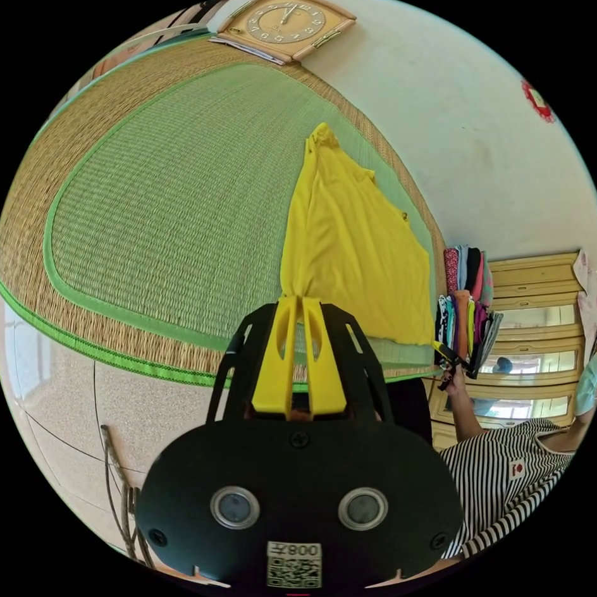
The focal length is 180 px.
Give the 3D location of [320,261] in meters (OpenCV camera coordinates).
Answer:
(0.035, -0.057, 0.271)

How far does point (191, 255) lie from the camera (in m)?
0.168

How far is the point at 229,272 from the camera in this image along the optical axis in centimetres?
19.2

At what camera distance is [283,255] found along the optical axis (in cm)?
23.3

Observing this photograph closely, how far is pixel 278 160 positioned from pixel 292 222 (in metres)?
0.131

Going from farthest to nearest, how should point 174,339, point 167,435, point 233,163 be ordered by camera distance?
point 167,435 > point 233,163 > point 174,339

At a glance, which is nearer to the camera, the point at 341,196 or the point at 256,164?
the point at 256,164

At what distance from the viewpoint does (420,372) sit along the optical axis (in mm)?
573

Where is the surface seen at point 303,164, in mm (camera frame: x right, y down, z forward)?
(10, -262, 291)

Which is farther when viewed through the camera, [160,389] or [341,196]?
[160,389]

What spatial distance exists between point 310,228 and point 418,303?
1.717 ft

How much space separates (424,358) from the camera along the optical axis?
0.601m

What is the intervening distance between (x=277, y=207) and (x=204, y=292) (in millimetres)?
161

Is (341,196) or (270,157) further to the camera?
(341,196)

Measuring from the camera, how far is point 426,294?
0.613 metres

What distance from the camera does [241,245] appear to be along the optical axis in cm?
20.4

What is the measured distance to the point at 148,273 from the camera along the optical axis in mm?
138

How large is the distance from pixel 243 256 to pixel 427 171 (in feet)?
3.881

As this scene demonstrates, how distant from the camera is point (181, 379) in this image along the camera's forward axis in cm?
14.5

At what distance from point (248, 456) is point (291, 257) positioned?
0.740 feet

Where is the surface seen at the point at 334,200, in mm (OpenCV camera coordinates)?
(70, -188, 310)

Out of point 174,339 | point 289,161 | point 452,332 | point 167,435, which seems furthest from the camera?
point 452,332

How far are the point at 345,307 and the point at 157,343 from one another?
27.1 cm
